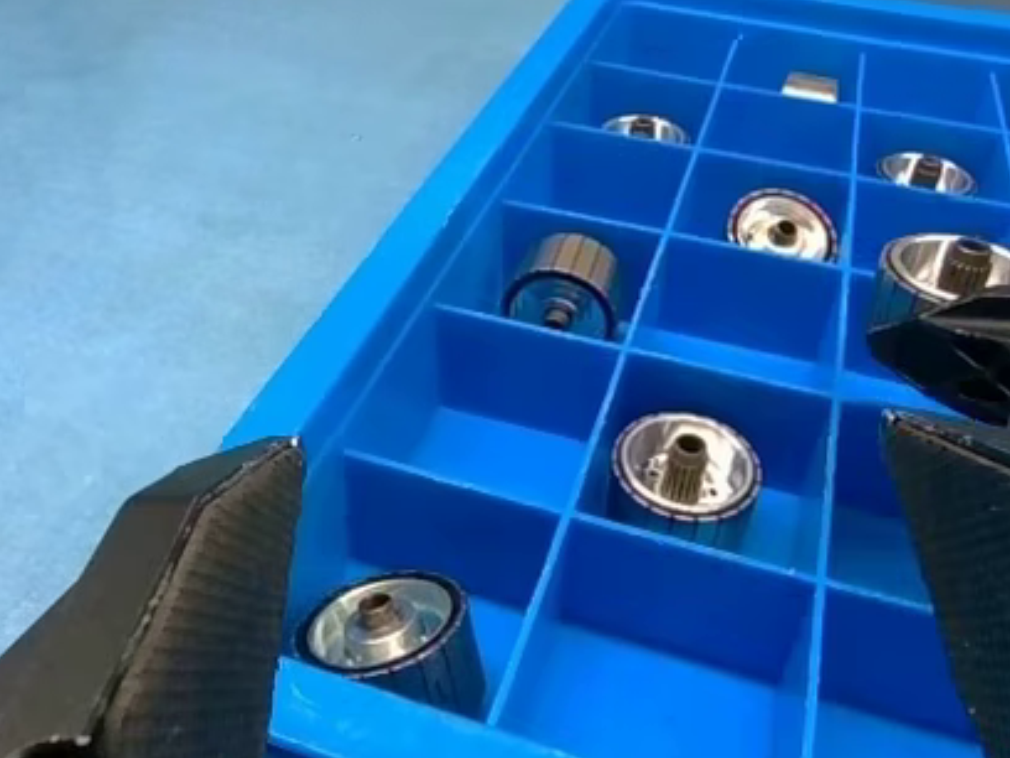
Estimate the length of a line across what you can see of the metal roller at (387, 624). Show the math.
Real size ≈ 3.1 cm
Endpoints: (323, 603), (478, 655)
Size in the image = √((478 − 323)² + (655 − 603)²) = 163 px
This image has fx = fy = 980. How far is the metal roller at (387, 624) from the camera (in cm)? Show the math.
Distance from the camera = focal length × real size ÷ size in the image = 980 × 3.1 ÷ 163 = 18.6 cm
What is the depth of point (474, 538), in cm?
20.7
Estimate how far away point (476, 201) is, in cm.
26.2
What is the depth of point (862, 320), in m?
0.27
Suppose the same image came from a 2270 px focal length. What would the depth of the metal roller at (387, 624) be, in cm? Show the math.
Distance from the camera = focal length × real size ÷ size in the image = 2270 × 3.1 ÷ 163 = 43.2 cm
